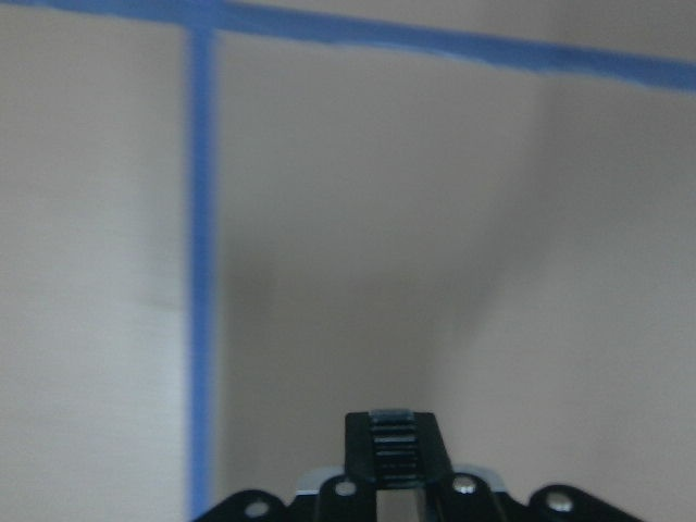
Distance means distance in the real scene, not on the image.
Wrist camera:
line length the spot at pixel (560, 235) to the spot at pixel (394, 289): 7.4 cm
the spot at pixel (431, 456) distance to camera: 12.9 cm
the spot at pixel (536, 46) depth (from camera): 19.8 cm
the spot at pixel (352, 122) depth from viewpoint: 20.7 cm
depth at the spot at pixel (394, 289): 22.3 cm
